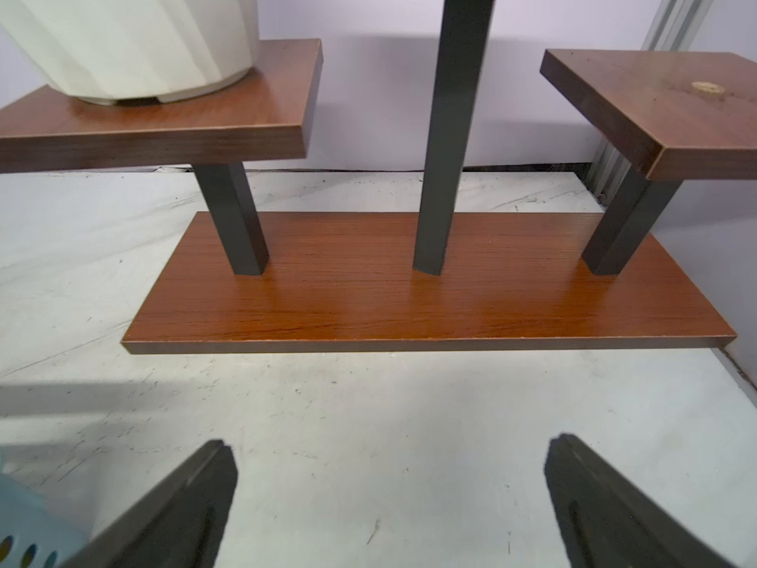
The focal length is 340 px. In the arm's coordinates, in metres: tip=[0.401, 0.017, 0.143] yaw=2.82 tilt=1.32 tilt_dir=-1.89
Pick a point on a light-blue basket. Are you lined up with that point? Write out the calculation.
Light-blue basket: at (38, 541)
Where the gripper would land if lowered vertically: (384, 559)
Gap right in the image ≈ -0.154 m
Gap up in the image ≈ -0.004 m
Image right, in the arm's axes = (cos(yaw), sin(yaw)) = (cos(2.82), sin(2.82)) = (-0.949, 0.316)
Image up, in the arm's axes = (-sin(yaw), cos(yaw)) = (-0.316, -0.949)
Move = gap right · image right + gap up · image up = -0.154 · (-0.949, 0.316) + (-0.004) · (-0.316, -0.949) = (0.147, -0.045) m
Target = tip + move = (0.401, 0.017) + (0.147, -0.045) = (0.548, -0.028) m
Length of the move = √(0.147² + (-0.045)²) = 0.154 m
Lined up (within 0.02 m)? 0.154 ≥ 0.02, so no
